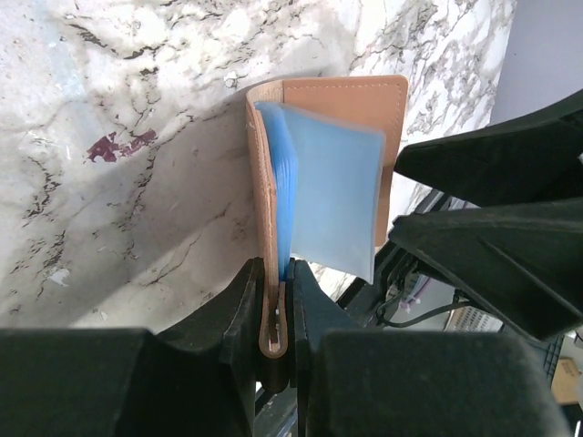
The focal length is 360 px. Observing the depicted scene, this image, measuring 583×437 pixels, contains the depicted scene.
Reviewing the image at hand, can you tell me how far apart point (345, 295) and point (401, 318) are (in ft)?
0.675

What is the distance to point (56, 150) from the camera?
0.362ft

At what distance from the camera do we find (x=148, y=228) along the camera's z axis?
5.71 inches

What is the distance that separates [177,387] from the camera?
4.8 centimetres

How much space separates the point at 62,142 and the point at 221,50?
7.1 cm

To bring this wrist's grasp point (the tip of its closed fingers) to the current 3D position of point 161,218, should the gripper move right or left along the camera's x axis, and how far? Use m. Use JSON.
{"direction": "left", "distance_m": 0.049}

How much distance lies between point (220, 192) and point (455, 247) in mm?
107

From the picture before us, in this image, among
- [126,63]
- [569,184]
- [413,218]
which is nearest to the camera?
[126,63]

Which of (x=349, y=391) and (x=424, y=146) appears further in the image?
(x=424, y=146)

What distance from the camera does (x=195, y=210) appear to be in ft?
0.531

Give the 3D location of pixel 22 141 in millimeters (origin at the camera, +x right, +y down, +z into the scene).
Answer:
(-79, -24, 102)

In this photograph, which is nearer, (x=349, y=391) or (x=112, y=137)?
(x=349, y=391)

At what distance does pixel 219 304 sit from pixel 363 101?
0.409ft

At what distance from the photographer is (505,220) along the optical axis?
13.5 cm

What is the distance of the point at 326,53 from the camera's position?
0.199 meters

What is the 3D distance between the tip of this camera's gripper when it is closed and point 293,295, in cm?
4.6

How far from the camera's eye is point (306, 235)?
0.169 m

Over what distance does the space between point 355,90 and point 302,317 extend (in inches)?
4.88

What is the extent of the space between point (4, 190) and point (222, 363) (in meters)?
0.089

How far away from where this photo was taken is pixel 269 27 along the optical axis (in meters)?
0.160

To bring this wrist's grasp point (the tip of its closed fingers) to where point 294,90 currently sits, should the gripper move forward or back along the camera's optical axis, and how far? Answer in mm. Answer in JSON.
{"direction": "forward", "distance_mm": 27}

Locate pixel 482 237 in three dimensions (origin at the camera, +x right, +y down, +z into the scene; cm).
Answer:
(7.5, 0.6, 14.1)

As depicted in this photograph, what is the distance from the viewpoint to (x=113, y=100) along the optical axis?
119 mm

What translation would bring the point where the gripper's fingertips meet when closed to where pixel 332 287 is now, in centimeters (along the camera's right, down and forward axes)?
(4.0, 3.7, 16.1)

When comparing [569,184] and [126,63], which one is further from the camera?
[569,184]

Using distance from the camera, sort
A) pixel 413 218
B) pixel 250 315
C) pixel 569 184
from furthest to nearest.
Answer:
pixel 569 184
pixel 413 218
pixel 250 315

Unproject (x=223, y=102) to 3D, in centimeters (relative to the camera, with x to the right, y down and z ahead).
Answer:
(-3.1, -5.2, 15.5)
